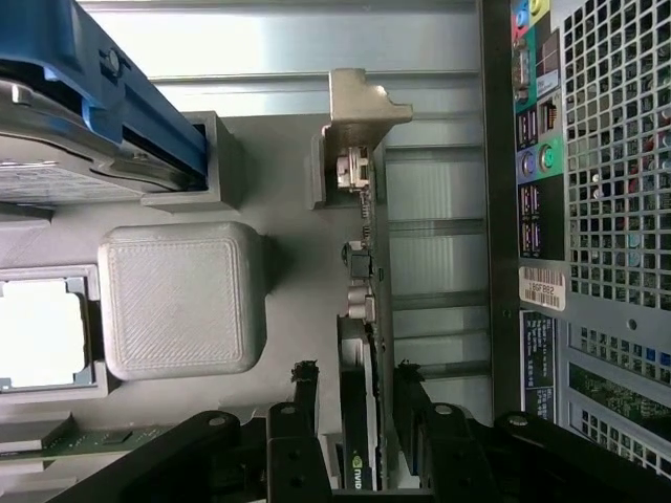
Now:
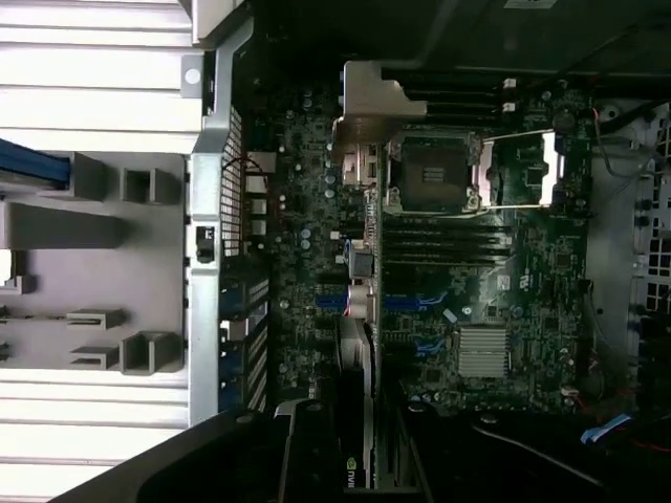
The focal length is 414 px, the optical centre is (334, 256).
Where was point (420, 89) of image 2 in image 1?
out of view
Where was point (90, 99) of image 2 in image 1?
[200, 24]
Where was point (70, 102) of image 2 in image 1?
[163, 32]
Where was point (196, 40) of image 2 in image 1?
out of view
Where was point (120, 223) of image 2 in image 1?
[275, 247]
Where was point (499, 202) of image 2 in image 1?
out of view
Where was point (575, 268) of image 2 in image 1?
out of view
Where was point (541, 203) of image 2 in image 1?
out of view
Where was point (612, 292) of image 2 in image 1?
out of view
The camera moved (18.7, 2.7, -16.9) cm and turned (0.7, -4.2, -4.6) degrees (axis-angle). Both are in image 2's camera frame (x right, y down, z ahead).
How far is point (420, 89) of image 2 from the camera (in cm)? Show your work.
In image 1: out of view, so can't triangulate
Depth by eye ≈ 36.4 cm
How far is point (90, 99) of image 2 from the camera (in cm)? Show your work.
In image 1: (200, 24)
Lens distortion: small
With the camera's turn undone = (200, 24) rotated by (-0.7, 4.2, 4.6) degrees = (252, 26)
Parallax in x = 252 - 90 = 162 px
Pixels from centre = 252 - 334 = -82 px
Depth = (focal length * move right - pixels from centre * move ahead) / parallax = (414 * 18.7 - (-82) * (-16.9)) / 162 = (7741.8 - 1385.8) / 162 = 6356 / 162 = 39.2 cm
